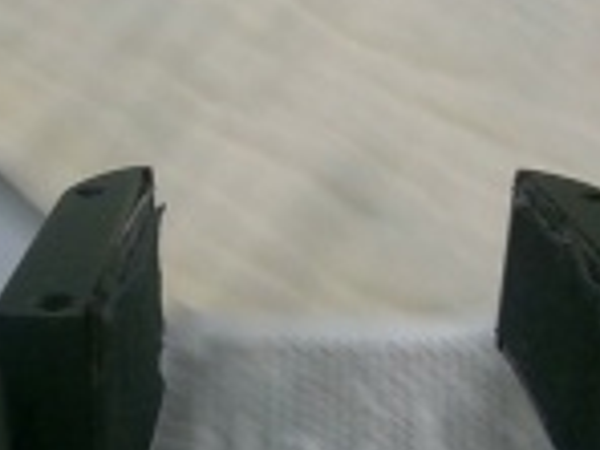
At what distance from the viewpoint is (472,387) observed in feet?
0.42

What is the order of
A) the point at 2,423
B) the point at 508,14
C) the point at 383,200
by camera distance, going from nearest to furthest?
the point at 2,423, the point at 383,200, the point at 508,14

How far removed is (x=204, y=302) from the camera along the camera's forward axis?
133mm

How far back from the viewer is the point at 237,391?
0.12 meters

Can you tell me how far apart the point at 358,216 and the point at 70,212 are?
6.3cm

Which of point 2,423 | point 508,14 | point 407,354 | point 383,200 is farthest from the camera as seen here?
point 508,14

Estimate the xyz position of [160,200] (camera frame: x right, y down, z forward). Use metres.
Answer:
(-0.023, -0.004, 0.143)

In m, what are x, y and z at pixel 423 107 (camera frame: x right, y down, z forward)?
(0.022, -0.021, 0.160)

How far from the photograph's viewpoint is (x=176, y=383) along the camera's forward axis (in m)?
0.12

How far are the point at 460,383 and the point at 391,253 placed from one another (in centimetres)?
2.7

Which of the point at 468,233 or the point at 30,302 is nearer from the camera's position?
the point at 30,302

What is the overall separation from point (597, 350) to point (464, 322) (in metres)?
0.05

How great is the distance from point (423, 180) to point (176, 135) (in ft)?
0.14

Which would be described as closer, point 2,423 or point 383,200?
point 2,423

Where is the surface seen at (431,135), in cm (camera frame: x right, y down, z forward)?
(2.3, -1.6, 15.8)

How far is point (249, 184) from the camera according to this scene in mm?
148

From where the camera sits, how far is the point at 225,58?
158 millimetres

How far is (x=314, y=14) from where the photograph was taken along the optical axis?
0.17 metres

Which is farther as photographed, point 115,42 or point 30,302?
point 115,42

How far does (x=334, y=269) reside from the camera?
0.14 metres

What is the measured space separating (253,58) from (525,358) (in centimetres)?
7.9

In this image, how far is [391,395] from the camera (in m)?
0.13

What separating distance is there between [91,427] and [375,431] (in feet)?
0.18
